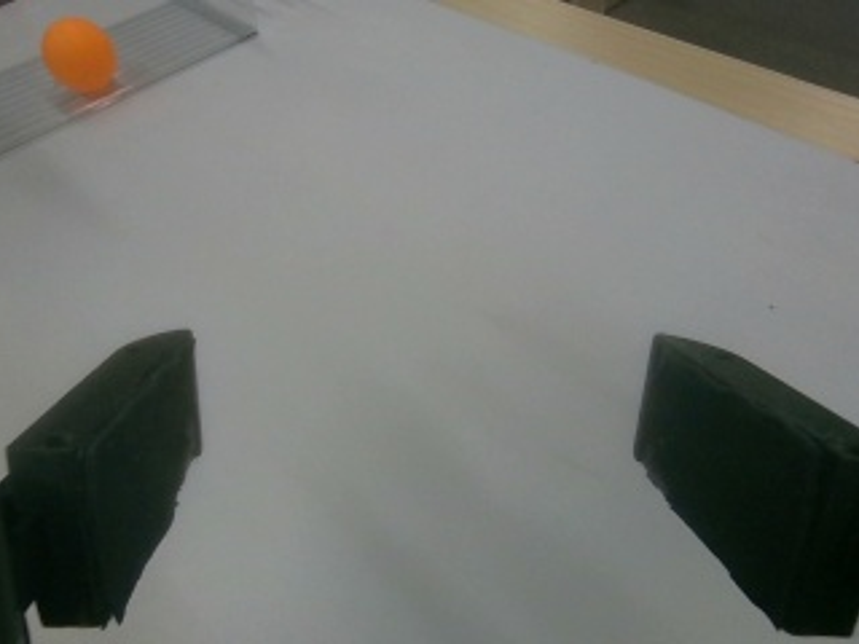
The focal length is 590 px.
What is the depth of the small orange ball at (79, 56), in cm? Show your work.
Real size ≈ 3.8 cm
Endpoints: (57, 79), (103, 33)
Size in pixels = √((103 − 57)² + (79 − 33)²) = 65 px
Distance from the camera = focal length × real size ÷ size in pixels = 590 × 3.8 ÷ 65 = 34.5 cm
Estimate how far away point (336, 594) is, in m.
0.18
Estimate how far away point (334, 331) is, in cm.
23.9
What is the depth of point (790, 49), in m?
1.48
